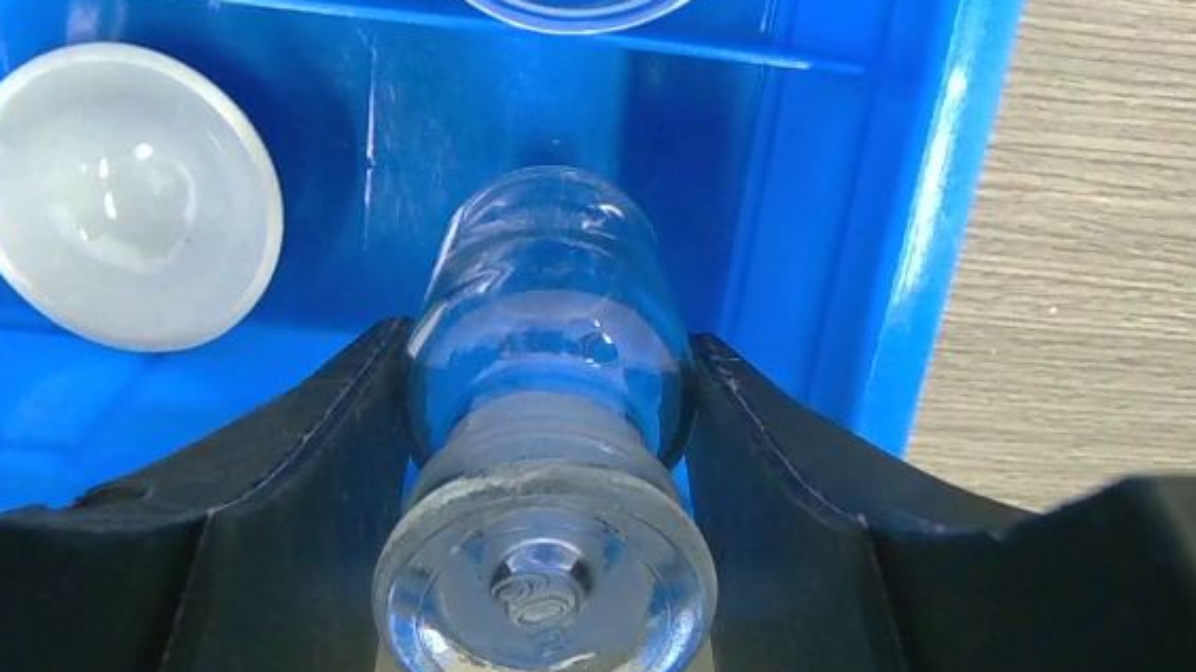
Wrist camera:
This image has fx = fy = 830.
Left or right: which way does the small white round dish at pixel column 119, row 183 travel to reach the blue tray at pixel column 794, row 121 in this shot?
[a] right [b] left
[a]
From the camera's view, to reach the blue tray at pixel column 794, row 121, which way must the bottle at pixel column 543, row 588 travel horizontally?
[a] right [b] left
[a]
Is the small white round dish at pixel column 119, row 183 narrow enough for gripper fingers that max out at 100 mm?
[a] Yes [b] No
[a]
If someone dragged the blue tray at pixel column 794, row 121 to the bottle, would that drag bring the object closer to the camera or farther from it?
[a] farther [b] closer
[b]
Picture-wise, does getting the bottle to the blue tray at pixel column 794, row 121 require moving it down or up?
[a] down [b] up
[b]
